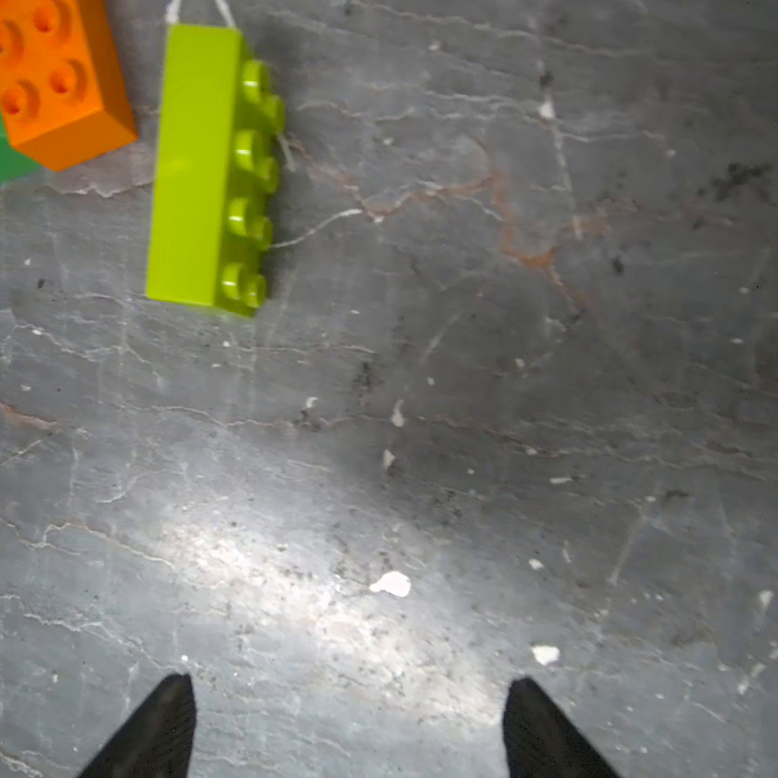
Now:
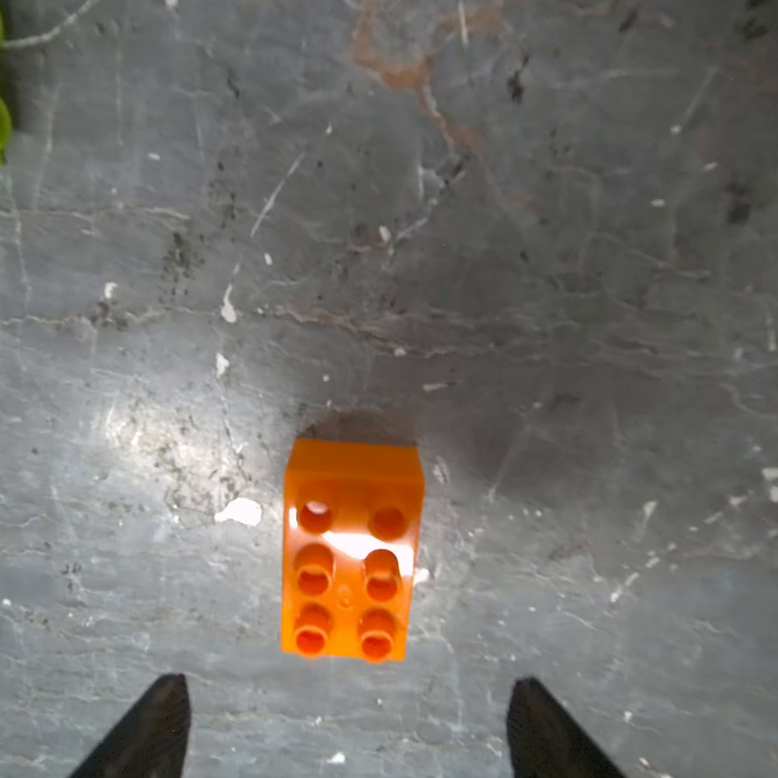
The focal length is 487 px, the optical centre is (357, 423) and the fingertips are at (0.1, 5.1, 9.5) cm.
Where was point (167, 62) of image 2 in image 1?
[372, 255]
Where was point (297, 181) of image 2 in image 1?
[456, 327]
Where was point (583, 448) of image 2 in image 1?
[695, 538]
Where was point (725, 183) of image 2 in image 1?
out of view
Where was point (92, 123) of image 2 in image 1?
[316, 292]
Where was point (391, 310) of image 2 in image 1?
[525, 419]
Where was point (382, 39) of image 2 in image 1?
[520, 238]
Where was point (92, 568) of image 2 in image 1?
[261, 630]
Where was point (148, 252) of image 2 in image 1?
[343, 375]
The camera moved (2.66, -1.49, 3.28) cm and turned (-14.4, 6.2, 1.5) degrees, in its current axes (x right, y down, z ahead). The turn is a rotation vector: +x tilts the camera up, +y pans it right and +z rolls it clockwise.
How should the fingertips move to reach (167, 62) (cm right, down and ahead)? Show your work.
Match in image 1: (372, 255)
Lens distortion: small
With the camera's turn undone = (372, 255) rotated by (14.4, -6.2, -1.5) degrees = (311, 101)
Parallax in x = 311 - 167 = 144 px
Pixels from centre = 311 - 357 = -46 px
Depth = (focal length * move right - pixels from centre * move ahead) / parallax = (487 * 2.66 - (-46) * 3.28) / 144 = (1295.42 - (-150.88)) / 144 = 1446.3 / 144 = 10.0 cm
Right of the camera ≈ -3.9 cm
Down from the camera ≈ -6.9 cm
Offset = (right, down, depth) - fingertips = (-3.9, -6.9, 10.0) - (0.1, 5.1, 9.5) = (-4.0, -12.0, 0.5) cm
Between the fingers? no
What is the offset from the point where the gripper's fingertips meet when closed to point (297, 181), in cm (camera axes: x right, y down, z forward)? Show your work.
Match in image 1: (456, 327)
Lens distortion: small
With the camera's turn undone = (456, 327) rotated by (14.4, -6.2, -1.5) degrees = (404, 191)
Parallax in x = 404 - 297 = 107 px
Pixels from centre = 404 - 357 = 47 px
Depth = (focal length * move right - pixels from centre * move ahead) / parallax = (487 * 2.66 - 47 * 3.28) / 107 = (1295.42 - 154.16) / 107 = 1141.26 / 107 = 10.7 cm
Right of the camera ≈ -1.3 cm
Down from the camera ≈ -5.0 cm
Offset = (right, down, depth) - fingertips = (-1.3, -5.0, 10.7) - (0.1, 5.1, 9.5) = (-1.4, -10.1, 1.2) cm
Between the fingers? no
